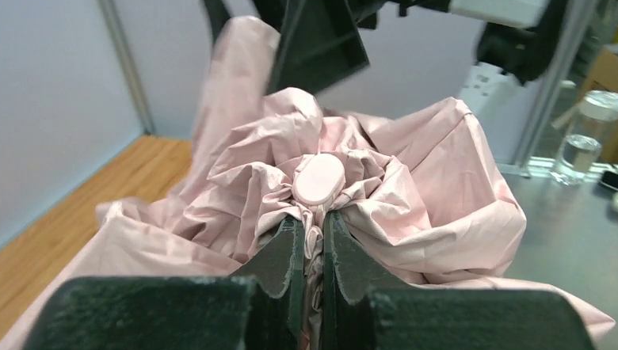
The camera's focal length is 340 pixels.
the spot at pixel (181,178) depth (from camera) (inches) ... 32.1
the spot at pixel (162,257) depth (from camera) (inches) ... 6.1
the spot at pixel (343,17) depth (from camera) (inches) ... 8.7
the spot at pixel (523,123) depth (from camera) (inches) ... 29.8
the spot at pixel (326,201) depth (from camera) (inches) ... 5.0
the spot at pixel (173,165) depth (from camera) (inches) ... 33.7
